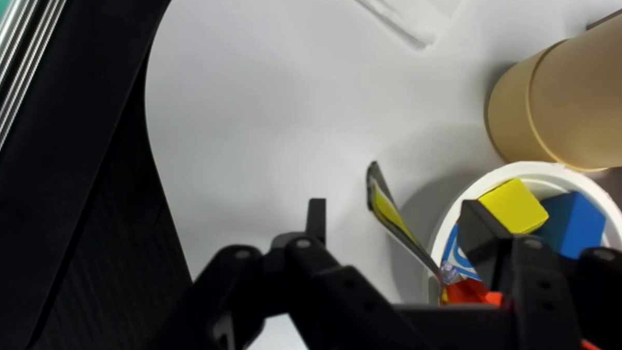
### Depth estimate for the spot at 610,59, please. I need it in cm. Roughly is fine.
20 cm

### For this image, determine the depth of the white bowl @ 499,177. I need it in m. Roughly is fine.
0.23 m

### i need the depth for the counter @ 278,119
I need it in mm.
271 mm

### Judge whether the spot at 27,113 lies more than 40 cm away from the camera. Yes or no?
no

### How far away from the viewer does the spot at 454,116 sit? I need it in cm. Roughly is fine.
30 cm

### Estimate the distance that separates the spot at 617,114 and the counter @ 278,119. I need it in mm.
200 mm

